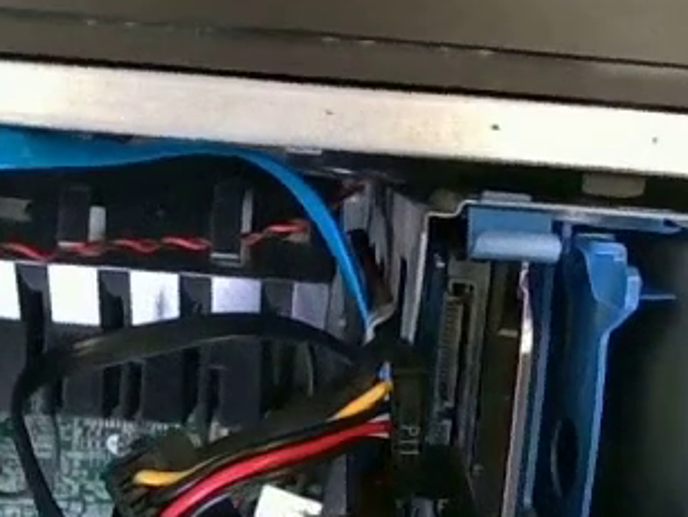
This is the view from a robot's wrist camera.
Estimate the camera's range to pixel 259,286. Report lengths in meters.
0.225 m.
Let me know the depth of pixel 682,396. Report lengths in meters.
0.213 m.
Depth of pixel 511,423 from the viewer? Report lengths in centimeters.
18.0 cm.
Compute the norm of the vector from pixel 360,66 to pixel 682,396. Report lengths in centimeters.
12.1 cm.
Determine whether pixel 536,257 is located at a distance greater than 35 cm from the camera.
No.
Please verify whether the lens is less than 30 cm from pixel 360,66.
Yes.
